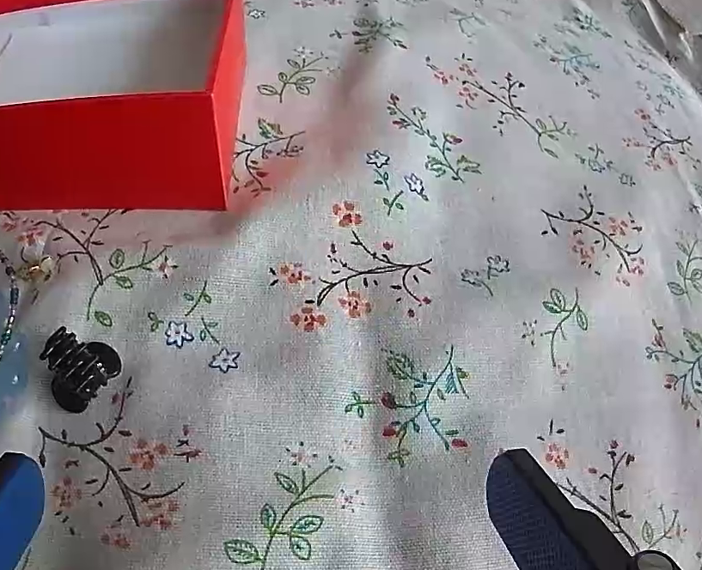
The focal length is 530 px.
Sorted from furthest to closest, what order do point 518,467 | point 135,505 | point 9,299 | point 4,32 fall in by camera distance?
1. point 4,32
2. point 9,299
3. point 135,505
4. point 518,467

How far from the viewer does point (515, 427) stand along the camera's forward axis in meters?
0.171

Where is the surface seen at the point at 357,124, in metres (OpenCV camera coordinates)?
(0.004, -0.070, 0.223)

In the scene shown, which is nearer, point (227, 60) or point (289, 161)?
point (227, 60)

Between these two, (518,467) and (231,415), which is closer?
(518,467)

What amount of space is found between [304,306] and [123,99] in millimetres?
90

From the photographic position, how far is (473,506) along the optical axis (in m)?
0.154

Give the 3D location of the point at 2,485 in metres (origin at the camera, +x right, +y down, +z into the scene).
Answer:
(-0.062, 0.037, 0.076)

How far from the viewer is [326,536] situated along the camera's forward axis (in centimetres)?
13.9

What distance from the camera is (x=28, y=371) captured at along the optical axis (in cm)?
14.9

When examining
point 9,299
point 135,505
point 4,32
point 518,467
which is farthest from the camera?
point 4,32

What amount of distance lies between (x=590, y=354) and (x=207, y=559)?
0.154 meters

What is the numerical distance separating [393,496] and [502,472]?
64mm

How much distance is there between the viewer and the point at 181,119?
5.95 inches

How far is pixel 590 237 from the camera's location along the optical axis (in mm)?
218

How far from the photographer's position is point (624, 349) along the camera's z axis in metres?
0.194

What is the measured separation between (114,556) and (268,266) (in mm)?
108

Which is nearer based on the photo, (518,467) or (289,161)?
(518,467)

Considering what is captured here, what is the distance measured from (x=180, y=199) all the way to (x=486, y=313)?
0.392 ft

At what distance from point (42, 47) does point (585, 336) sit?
0.254 metres

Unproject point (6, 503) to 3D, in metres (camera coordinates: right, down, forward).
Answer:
(-0.061, 0.040, 0.075)

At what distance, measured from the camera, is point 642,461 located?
0.170 meters

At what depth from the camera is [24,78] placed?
17.4 cm
